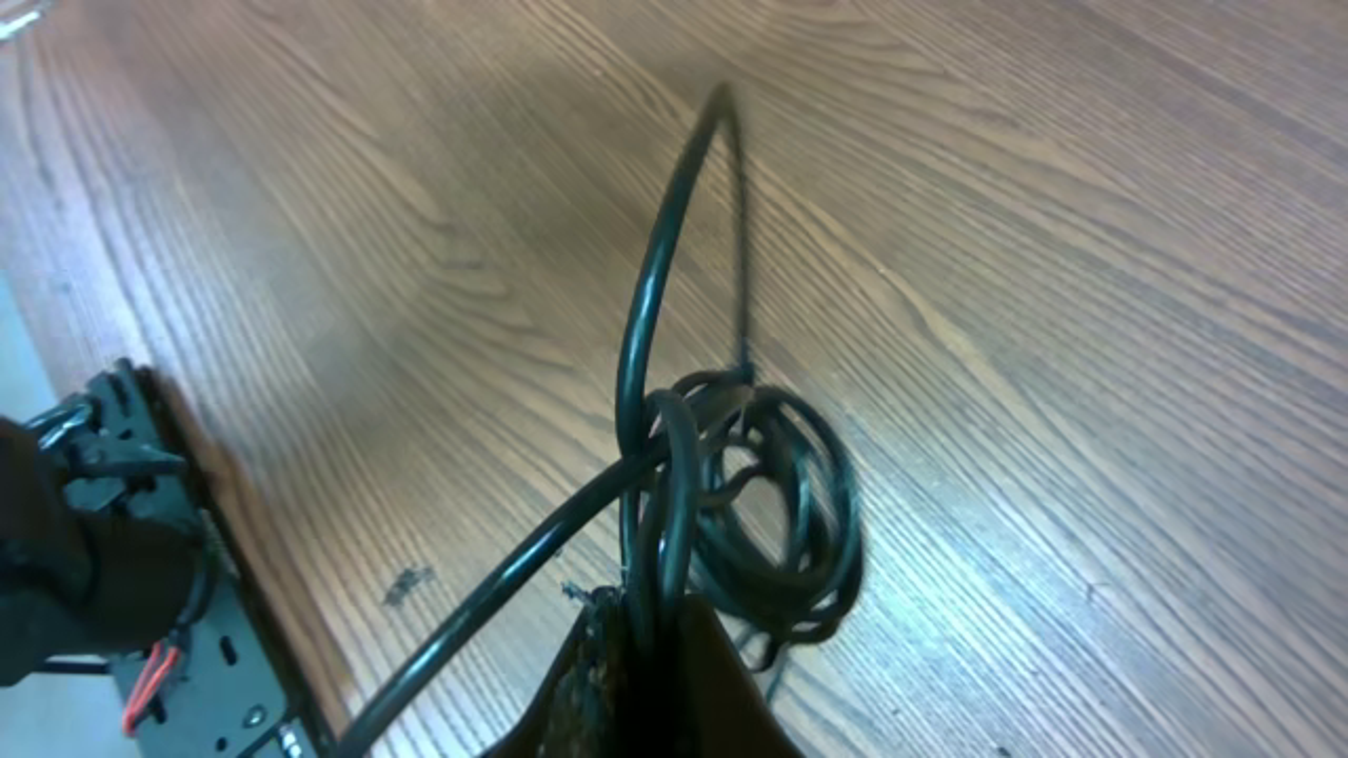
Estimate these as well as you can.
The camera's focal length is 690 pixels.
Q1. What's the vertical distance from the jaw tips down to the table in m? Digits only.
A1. 0.242

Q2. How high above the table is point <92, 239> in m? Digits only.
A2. 0.000

